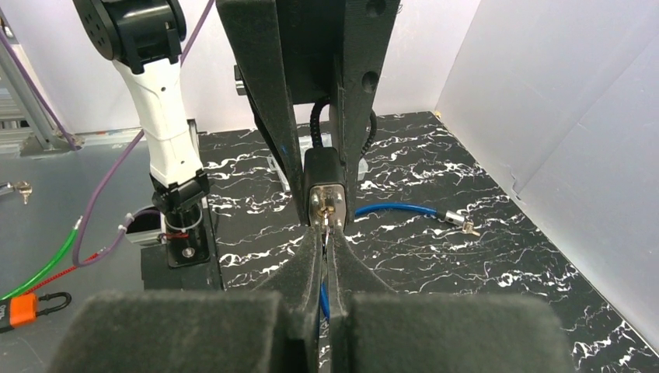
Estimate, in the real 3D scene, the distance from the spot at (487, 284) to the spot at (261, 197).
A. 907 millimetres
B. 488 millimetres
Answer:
B. 488 millimetres
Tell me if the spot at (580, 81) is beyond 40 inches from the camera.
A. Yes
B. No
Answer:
B. No
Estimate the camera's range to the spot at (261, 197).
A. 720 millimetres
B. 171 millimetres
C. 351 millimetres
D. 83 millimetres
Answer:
A. 720 millimetres
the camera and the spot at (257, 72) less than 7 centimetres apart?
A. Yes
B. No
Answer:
B. No
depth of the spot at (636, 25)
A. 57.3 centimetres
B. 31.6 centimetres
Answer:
A. 57.3 centimetres
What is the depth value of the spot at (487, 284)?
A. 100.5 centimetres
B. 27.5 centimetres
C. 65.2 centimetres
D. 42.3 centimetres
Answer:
C. 65.2 centimetres
